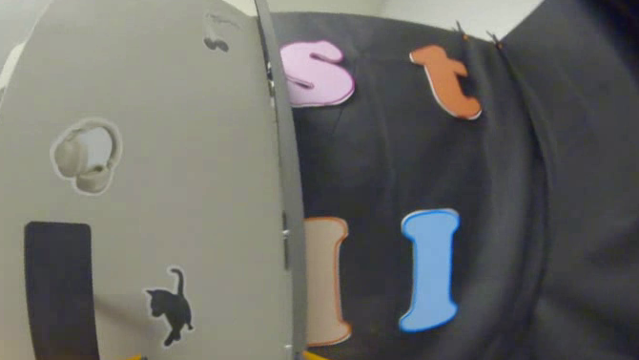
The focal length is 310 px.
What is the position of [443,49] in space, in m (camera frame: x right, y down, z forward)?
(0.427, -0.476, 0.838)

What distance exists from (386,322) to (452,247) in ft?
0.85

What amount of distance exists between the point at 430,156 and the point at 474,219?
211 mm

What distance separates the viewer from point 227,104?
0.920 ft

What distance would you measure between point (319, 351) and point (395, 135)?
0.61 meters

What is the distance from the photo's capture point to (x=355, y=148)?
0.72 m

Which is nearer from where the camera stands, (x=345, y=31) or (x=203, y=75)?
(x=203, y=75)

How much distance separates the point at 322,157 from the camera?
27.86 inches

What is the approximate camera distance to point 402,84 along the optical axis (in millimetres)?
780

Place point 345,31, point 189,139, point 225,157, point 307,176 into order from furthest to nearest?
point 345,31, point 307,176, point 225,157, point 189,139

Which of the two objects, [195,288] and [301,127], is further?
[301,127]

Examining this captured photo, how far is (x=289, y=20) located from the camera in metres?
0.80

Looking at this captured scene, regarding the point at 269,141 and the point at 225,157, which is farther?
the point at 269,141

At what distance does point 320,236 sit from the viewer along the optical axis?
66.6 centimetres

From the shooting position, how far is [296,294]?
0.958ft

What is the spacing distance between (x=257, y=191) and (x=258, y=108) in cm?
10.8

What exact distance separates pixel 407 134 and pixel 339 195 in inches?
10.11

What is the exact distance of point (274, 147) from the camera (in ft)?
1.07

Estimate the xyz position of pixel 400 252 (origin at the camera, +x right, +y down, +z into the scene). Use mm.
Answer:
(196, 179, 685)

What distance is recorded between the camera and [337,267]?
65.8 centimetres

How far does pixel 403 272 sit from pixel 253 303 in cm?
51.7

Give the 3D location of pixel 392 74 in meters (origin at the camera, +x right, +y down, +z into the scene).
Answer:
(0.218, -0.325, 0.784)

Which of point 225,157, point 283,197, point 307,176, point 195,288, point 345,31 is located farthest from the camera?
point 345,31
